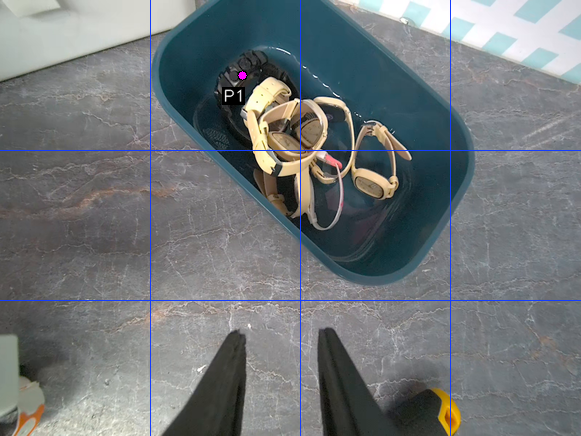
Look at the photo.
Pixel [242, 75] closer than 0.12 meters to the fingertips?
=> Nope.
